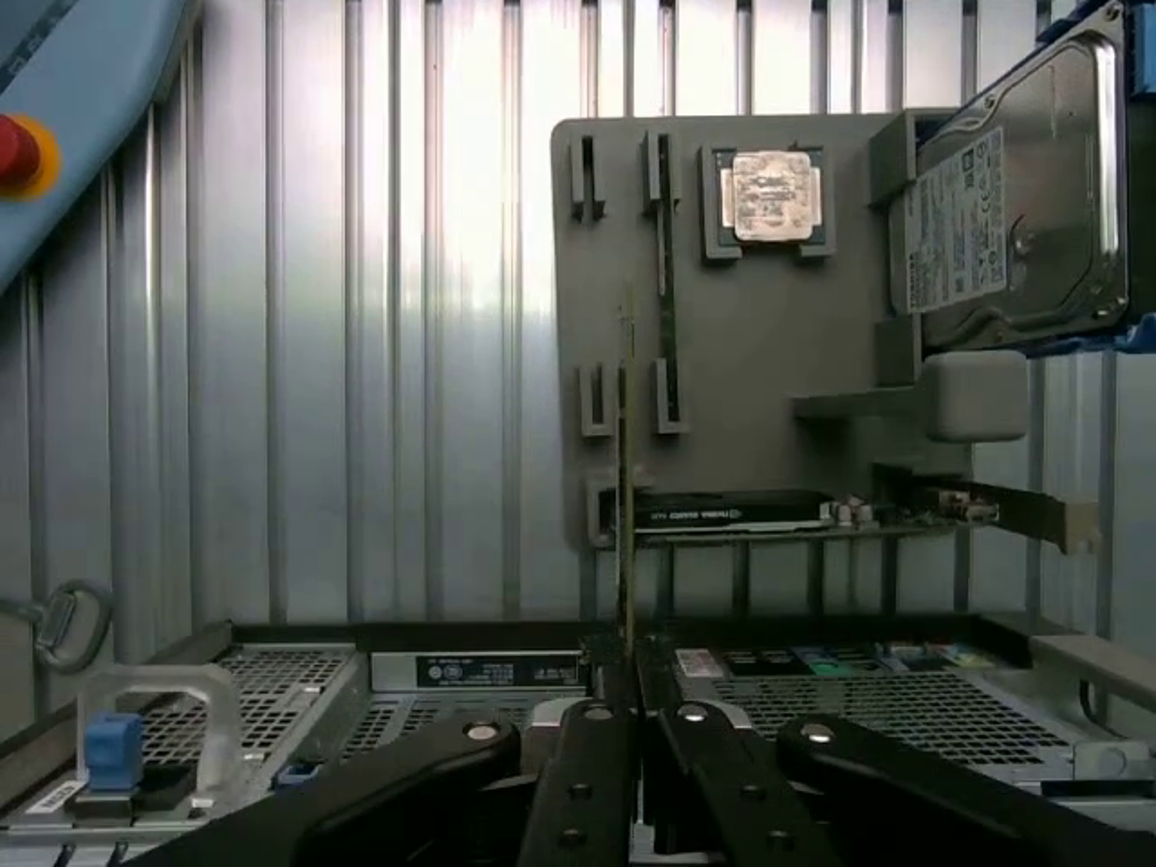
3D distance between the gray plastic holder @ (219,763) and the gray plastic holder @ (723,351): 273mm.
